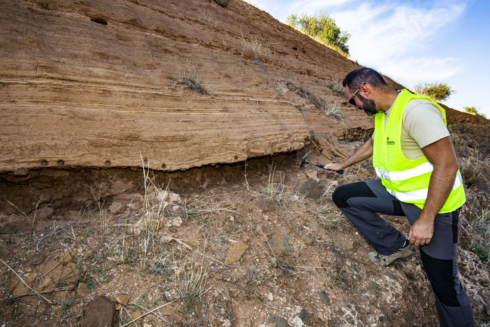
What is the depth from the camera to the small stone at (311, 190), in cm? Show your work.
Edge pixels: (299, 191), (321, 191)
True span across the view ≈ 30.0 cm
Span in the image = 321 - 299 = 22 px
Focal length ≈ 250 px
Distance from the camera = focal length · true span / span in the image = 250 · 30.0 / 22 = 340.9 cm
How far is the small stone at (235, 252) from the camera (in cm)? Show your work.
Edge pixels: (243, 242), (226, 264)
True span across the view ≈ 24.4 cm
Span in the image = √((243 - 226)² + (264 - 242)²) = 28 px
Distance from the camera = focal length · true span / span in the image = 250 · 24.4 / 28 = 217.9 cm
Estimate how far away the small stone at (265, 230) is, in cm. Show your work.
Edge pixels: (256, 226), (271, 234)
True span across the view ≈ 16.9 cm
Span in the image = √((271 - 256)² + (234 - 226)²) = 17 px
Distance from the camera = focal length · true span / span in the image = 250 · 16.9 / 17 = 248.5 cm
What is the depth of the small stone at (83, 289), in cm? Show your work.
Edge pixels: (83, 282), (83, 297)
True span across the view ≈ 10.0 cm
Span in the image = 297 - 282 = 15 px
Distance from the camera = focal length · true span / span in the image = 250 · 10.0 / 15 = 166.7 cm
